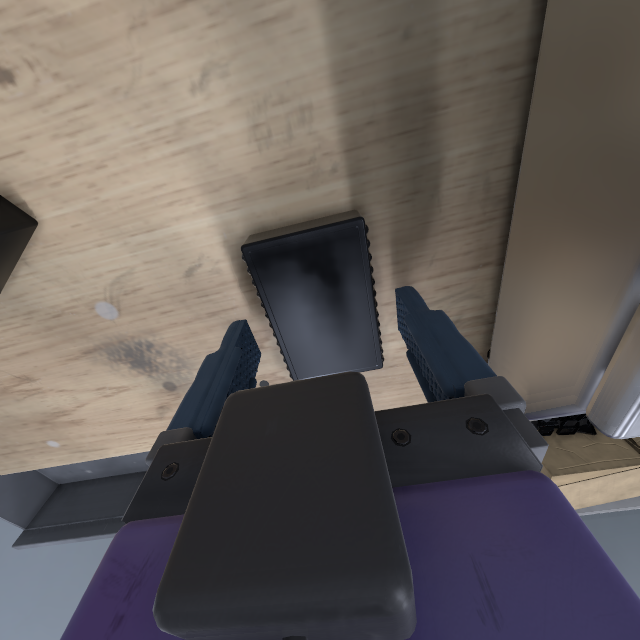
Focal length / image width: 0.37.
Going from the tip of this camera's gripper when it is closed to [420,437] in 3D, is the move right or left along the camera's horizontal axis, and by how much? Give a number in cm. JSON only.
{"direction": "right", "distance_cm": 2.2}

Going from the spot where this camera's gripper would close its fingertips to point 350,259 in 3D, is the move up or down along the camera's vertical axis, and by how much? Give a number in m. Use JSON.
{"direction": "up", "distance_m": 0.035}

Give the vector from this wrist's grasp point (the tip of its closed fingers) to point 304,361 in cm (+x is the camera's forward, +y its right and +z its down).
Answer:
(2.5, -1.3, 2.7)

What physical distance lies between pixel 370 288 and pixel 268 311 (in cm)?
6.3

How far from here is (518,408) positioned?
0.242ft

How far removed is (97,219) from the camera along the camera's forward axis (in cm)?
14.9

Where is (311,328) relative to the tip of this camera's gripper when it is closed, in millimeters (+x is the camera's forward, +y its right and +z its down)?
(10, -7, 3)

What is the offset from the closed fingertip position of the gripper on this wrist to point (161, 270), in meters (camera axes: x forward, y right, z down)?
(0.008, -0.103, -0.033)

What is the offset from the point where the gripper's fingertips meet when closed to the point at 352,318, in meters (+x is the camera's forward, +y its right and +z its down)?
(0.006, 0.018, -0.003)

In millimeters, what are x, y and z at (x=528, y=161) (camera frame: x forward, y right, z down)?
(120, 96, -73)

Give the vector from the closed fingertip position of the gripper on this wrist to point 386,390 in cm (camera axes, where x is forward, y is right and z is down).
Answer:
(7.3, 5.7, 6.0)

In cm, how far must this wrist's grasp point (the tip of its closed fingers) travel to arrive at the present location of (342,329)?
1.7

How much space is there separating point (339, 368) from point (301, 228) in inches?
3.91

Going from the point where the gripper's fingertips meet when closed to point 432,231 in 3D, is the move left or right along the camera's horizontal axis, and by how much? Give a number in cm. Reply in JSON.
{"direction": "right", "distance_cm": 6.5}

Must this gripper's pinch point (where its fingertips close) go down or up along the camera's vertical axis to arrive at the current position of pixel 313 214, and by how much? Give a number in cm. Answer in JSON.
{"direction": "up", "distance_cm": 6.3}

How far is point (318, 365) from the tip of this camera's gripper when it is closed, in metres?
0.04

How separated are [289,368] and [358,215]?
0.11m

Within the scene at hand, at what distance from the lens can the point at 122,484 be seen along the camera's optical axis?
55.9cm

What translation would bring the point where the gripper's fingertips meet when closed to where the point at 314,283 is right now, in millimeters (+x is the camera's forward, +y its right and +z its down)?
(-7, -5, -23)

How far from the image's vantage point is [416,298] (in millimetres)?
131
